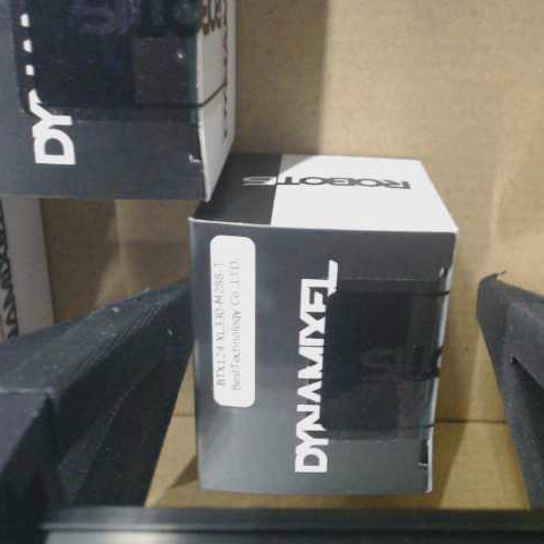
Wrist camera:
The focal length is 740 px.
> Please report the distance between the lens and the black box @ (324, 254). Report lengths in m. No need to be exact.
About 0.13m.
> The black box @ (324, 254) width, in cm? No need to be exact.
About 5cm.
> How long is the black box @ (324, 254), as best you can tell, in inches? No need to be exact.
About 3in.
